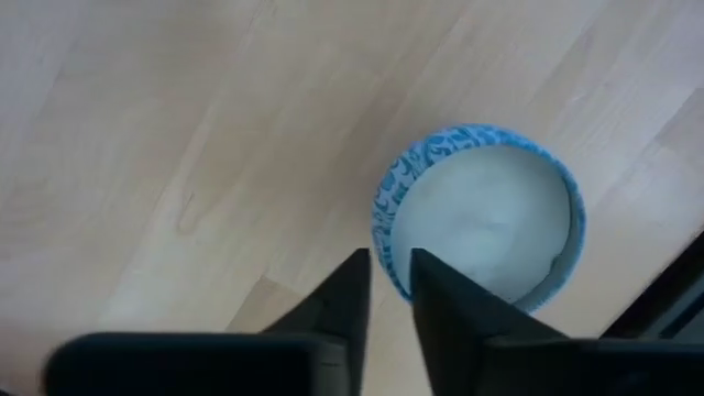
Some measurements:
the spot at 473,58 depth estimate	12.7 cm.
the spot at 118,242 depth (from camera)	13.8 cm.
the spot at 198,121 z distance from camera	12.7 cm.
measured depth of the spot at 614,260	15.5 cm.
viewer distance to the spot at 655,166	14.3 cm.
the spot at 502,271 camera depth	12.4 cm.
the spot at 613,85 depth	13.3 cm.
